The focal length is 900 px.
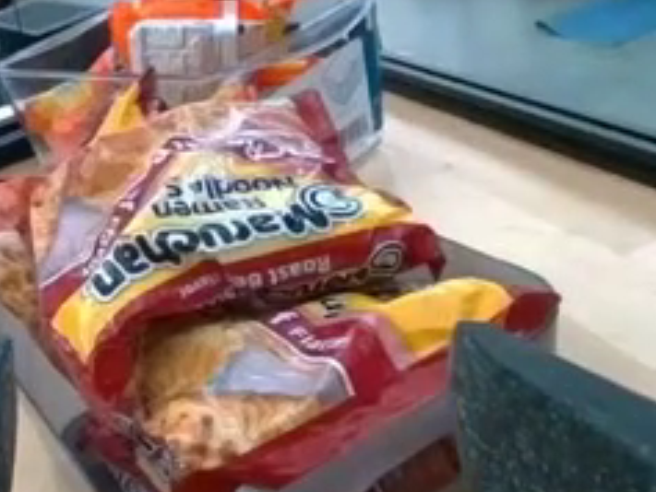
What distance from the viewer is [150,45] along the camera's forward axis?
49.7 centimetres

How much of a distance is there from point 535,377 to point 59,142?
1.758 ft

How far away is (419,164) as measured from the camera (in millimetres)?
554

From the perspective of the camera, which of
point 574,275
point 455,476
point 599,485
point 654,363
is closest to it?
point 599,485

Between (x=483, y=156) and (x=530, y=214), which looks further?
(x=483, y=156)

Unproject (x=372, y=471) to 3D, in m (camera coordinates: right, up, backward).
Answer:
(0.010, -0.055, -0.230)

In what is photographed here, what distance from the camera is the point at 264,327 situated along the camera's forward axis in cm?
26.2

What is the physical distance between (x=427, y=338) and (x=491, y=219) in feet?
0.784

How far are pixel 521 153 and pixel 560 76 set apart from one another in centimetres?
246.4

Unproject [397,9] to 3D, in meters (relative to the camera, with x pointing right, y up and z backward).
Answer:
(0.274, 1.003, -3.911)

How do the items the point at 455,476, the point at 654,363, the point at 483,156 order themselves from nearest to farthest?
1. the point at 455,476
2. the point at 654,363
3. the point at 483,156

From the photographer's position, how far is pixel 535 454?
0.303ft

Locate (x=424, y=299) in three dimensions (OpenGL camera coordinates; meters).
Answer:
(0.025, -0.015, -0.257)

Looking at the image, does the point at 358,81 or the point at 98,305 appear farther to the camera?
the point at 358,81

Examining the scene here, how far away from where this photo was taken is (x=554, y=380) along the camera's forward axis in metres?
0.096

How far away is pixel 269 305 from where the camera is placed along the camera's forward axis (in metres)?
0.278

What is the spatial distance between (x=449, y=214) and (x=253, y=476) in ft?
0.953

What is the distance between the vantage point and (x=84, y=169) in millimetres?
318

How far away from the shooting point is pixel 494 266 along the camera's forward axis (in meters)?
0.279

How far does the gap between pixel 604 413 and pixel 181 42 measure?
442 millimetres

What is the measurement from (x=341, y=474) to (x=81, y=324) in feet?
0.289

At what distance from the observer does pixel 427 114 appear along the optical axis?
614 mm

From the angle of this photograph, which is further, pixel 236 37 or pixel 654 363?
pixel 236 37
